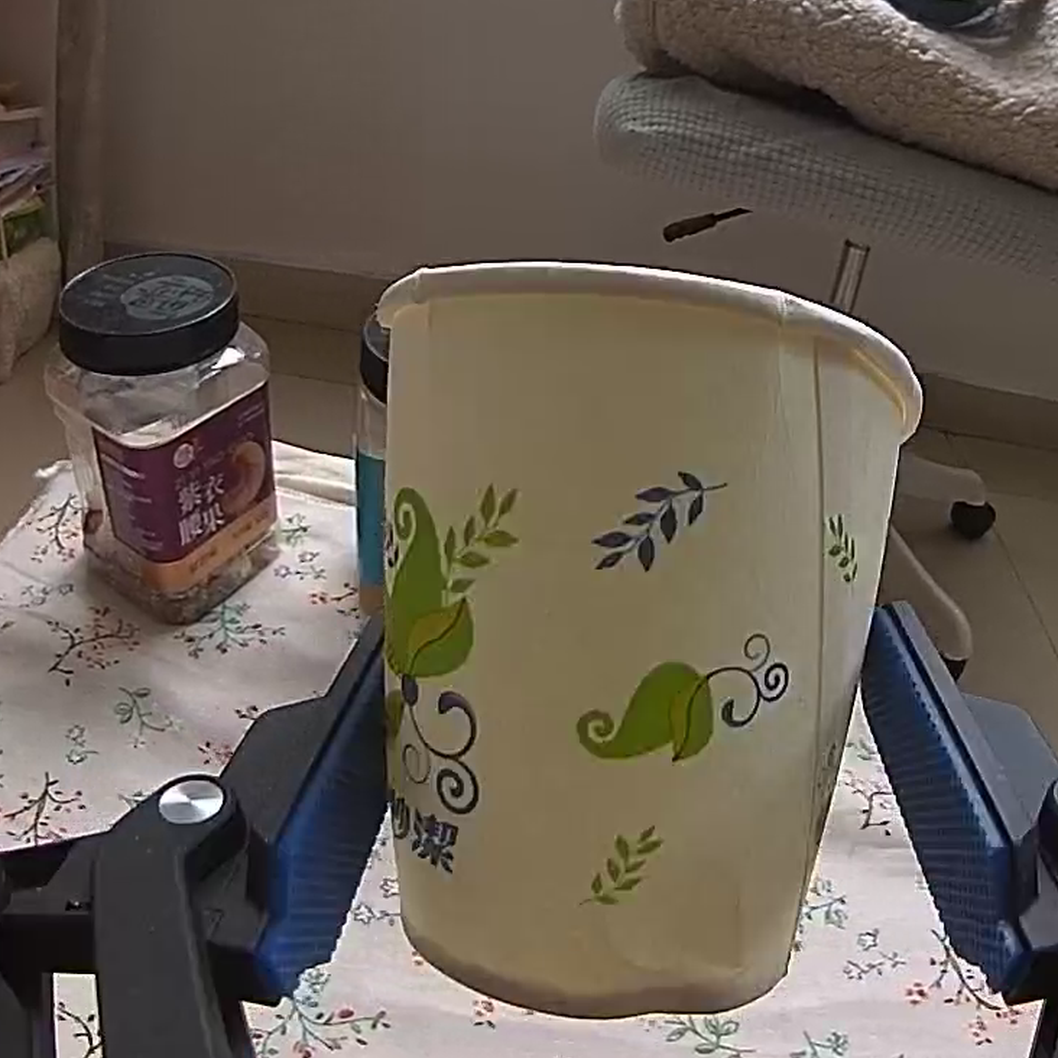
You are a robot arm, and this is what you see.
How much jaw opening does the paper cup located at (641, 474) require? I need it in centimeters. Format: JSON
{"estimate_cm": 5.4}
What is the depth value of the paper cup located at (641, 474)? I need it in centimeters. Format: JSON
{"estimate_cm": 8.5}
